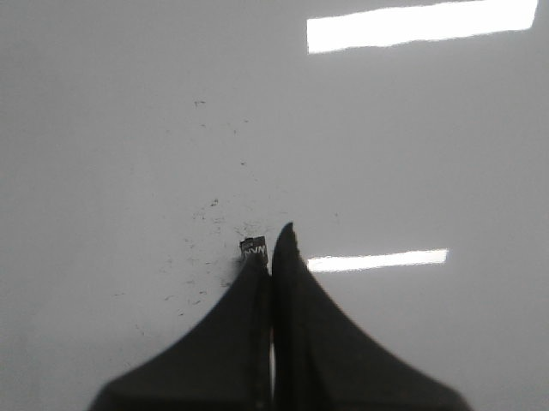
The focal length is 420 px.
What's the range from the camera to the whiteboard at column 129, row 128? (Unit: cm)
Approx. 36.8 centimetres
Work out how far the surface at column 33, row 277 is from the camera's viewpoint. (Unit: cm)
Approx. 33.9 centimetres
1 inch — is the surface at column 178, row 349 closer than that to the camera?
Nope
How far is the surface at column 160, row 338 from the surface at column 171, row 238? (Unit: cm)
Approx. 7.7 centimetres
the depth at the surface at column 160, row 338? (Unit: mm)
Approx. 327 millimetres
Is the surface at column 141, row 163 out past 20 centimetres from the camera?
Yep
